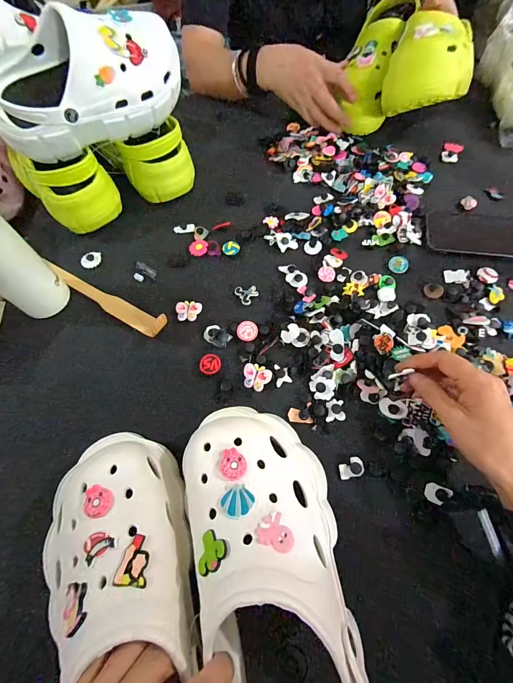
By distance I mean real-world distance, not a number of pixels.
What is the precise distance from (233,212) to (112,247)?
19.3 cm

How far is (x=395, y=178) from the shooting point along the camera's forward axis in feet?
1.645

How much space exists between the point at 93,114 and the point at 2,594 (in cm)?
55.6

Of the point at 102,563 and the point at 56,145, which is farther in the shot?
the point at 56,145

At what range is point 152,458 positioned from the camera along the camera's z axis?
29.3cm

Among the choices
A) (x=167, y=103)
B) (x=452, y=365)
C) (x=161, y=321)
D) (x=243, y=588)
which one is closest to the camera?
(x=243, y=588)

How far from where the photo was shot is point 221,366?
1.273ft

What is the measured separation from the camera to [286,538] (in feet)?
0.761

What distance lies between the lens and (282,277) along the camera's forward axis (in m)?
0.443

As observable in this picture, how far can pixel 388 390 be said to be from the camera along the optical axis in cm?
36.0

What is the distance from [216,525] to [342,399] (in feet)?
0.636

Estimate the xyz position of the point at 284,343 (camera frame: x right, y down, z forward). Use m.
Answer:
(0.036, 0.002, 0.399)

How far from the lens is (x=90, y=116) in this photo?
1.302 ft

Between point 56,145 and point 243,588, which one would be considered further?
point 56,145

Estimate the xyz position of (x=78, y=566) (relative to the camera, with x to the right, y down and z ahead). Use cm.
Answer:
(-13.3, 16.9, 23.8)

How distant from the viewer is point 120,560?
0.229m

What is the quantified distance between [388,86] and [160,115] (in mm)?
339

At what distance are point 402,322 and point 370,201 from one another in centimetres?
21.6

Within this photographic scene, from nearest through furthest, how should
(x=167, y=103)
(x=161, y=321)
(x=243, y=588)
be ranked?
(x=243, y=588), (x=161, y=321), (x=167, y=103)

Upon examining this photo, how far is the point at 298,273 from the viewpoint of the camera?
0.445m

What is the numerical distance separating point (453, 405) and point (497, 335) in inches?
6.71

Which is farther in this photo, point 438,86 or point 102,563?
point 438,86

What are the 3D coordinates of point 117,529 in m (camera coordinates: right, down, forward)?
(-0.107, 0.144, 0.243)
